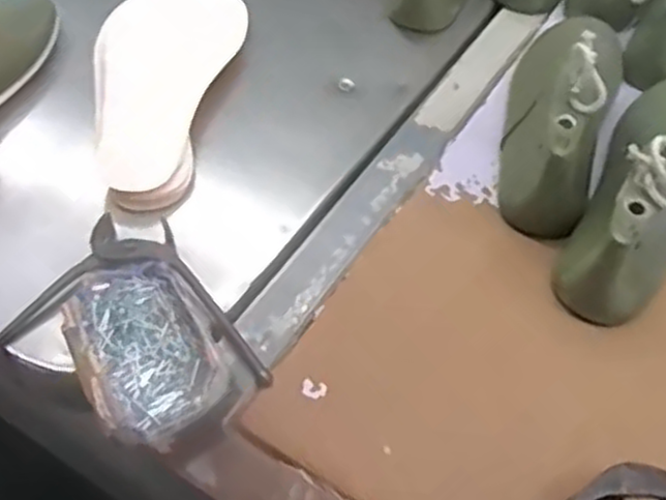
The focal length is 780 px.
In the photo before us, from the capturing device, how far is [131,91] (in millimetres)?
746

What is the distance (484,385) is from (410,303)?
74mm

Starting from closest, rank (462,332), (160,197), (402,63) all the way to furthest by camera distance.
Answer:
(462,332) → (160,197) → (402,63)

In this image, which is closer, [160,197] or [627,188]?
[627,188]

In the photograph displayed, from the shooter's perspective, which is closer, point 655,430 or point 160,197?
point 655,430

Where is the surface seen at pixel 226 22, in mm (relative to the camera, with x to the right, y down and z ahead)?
(-101, -217, 736)

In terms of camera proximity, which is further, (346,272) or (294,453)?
(346,272)

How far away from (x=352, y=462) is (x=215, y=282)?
15.9 cm

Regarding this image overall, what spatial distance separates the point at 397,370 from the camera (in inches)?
20.08

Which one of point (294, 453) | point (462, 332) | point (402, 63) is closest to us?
point (294, 453)

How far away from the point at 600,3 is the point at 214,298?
0.453 m

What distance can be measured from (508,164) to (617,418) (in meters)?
0.200

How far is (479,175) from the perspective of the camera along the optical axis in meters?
0.615

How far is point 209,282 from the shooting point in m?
0.545

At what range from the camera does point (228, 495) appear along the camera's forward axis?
45.1cm

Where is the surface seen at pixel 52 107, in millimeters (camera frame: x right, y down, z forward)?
(-307, -156, 841)

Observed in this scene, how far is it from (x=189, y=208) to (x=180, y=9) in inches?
9.70

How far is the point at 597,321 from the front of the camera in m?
0.526

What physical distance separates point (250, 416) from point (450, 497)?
0.127 meters

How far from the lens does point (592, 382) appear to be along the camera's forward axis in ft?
1.685

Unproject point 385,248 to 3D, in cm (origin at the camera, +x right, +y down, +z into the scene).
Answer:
(3.8, -0.1, 56.7)

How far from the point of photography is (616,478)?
44.3 centimetres

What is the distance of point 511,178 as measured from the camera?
0.581 meters
